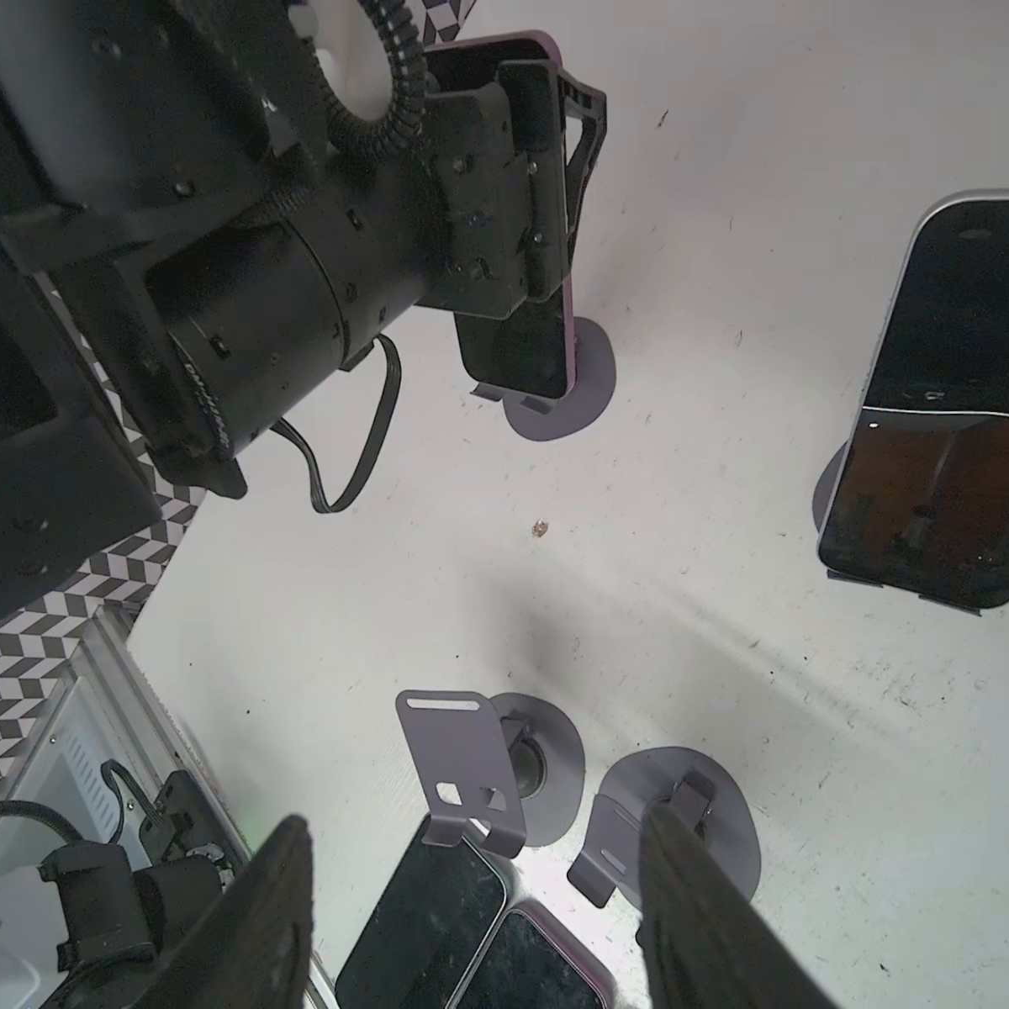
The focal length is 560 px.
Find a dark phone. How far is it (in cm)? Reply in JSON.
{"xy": [440, 905], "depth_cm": 34.9}
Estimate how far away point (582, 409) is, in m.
0.380
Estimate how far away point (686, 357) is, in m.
0.355
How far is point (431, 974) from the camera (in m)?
0.343
